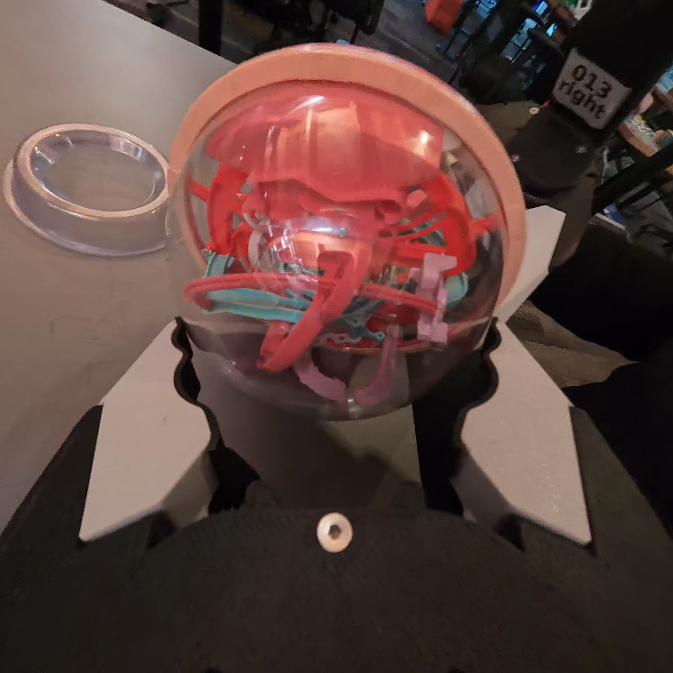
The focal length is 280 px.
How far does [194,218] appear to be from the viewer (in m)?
0.102

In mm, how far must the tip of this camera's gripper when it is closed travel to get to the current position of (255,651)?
128

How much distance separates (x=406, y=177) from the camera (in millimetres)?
90

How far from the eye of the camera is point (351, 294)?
0.293 feet

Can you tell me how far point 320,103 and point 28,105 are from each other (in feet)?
0.920

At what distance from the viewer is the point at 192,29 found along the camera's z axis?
1.465 metres

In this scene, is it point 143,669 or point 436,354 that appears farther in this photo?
point 436,354

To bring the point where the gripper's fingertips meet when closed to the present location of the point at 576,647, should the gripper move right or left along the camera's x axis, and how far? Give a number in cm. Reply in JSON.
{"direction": "right", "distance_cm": 3.2}

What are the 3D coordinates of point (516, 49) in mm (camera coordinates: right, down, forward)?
(1304, -2078, 2042)

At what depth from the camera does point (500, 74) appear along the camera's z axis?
1.696 meters

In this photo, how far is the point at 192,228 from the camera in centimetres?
10.3

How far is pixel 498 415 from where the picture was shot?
0.247 ft

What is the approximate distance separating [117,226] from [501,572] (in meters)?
0.254

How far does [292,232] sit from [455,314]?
0.065 metres

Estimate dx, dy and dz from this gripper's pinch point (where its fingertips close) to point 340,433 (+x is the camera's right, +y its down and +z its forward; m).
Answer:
(0.003, 0.087, 0.058)

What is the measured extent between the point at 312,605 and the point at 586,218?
0.228 metres

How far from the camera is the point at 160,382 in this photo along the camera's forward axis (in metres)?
0.086

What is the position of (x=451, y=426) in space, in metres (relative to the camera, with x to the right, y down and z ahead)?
(0.107, 0.084, 0.264)

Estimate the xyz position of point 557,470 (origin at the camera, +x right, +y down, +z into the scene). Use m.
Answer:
(0.049, 0.030, 0.063)

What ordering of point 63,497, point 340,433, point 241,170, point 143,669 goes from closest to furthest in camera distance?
1. point 143,669
2. point 63,497
3. point 241,170
4. point 340,433

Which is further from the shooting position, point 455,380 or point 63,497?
point 455,380

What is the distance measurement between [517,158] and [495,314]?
106 mm

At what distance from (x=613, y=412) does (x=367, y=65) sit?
0.942 feet

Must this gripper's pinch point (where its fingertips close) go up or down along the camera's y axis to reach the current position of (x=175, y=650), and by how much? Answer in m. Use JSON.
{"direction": "down", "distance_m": 0.057}

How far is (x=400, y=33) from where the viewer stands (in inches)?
106.13

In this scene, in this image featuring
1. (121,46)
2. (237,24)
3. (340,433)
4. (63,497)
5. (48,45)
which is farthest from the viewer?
(237,24)
